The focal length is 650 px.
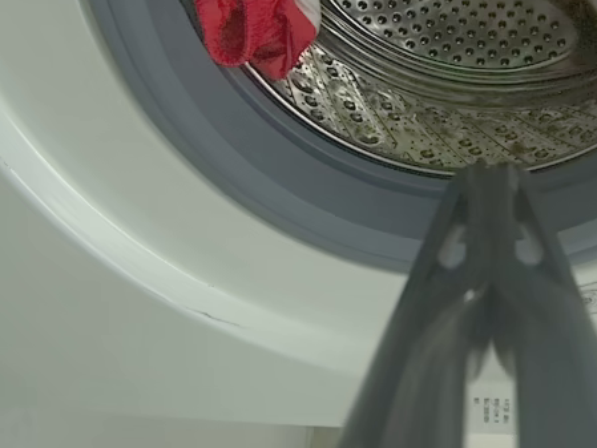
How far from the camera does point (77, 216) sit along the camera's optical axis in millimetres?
426

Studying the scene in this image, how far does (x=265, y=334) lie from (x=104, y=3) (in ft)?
0.705

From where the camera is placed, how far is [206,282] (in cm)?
44.7

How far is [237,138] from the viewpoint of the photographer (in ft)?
1.268

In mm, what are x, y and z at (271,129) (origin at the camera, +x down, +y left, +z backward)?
(-56, 16, -415)

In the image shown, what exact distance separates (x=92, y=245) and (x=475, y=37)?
456mm

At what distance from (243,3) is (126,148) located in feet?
0.336

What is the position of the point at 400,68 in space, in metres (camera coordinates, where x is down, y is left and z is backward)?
(-0.171, -0.108, -0.724)

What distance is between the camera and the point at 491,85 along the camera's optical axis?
720 mm

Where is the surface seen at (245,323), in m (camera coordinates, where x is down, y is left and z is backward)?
(0.061, 0.030, -0.446)

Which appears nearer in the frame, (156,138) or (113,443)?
(156,138)

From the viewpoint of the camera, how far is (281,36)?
41.4 centimetres

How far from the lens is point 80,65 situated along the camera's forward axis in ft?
1.227

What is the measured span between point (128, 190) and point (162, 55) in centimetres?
9.6

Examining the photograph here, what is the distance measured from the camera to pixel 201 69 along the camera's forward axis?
387 mm

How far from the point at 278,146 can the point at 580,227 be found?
18.3cm

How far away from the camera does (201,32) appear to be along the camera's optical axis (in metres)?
0.400

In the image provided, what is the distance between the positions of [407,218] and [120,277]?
17.0 cm

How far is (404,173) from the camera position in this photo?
429mm
